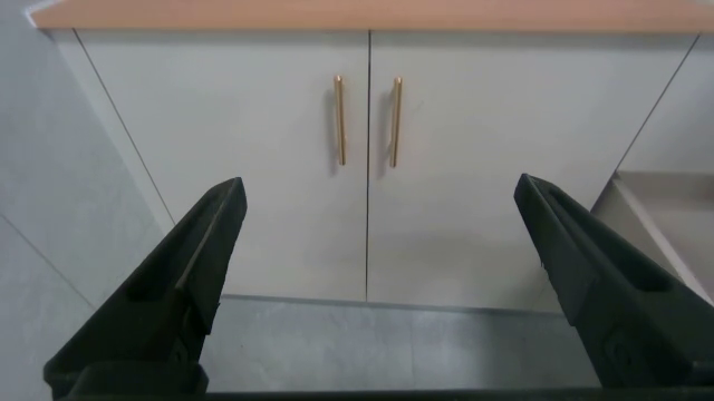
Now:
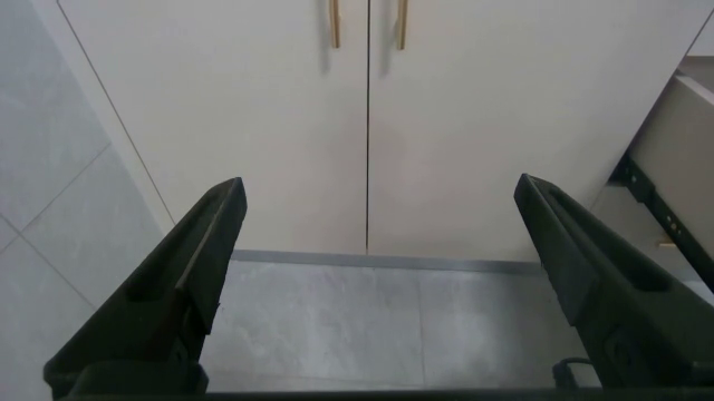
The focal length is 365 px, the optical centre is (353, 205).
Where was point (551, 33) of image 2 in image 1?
[512, 153]
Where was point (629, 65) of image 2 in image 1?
[575, 174]
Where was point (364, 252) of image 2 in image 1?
[363, 298]
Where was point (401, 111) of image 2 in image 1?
[394, 201]
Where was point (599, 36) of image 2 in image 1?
[550, 155]
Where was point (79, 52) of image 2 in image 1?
[134, 158]
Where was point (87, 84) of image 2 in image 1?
[138, 178]
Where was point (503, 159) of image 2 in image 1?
[479, 234]
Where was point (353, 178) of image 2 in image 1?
[354, 245]
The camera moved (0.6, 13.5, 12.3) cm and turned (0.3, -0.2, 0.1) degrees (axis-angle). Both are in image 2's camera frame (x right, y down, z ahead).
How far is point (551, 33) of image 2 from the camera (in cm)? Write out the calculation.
Match in image 1: (512, 153)
Lens distortion: small
Without the rotation = (512, 153) rotated by (-0.3, 0.2, -0.1) degrees = (513, 155)
Disparity in y = 155 - 33 = 122 px
Pixels from centre = 155 - 205 = -50 px
Depth = (focal length · move down - pixels from centre · move ahead) / disparity = (365 · 13.5 - (-50) · 12.3) / 122 = (4927.5 - (-615)) / 122 = 5542.5 / 122 = 45.4 cm
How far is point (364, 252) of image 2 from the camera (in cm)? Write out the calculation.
Match in image 1: (363, 298)
Lens distortion: small
Without the rotation = (363, 298) rotated by (-0.3, 0.2, -0.1) degrees = (364, 300)
Disparity in y = 300 - 252 = 48 px
Pixels from centre = 300 - 205 = 95 px
Depth = (focal length · move down - pixels from centre · move ahead) / disparity = (365 · 13.5 - 95 · 12.3) / 48 = (4927.5 - 1168.5) / 48 = 3759 / 48 = 78.3 cm
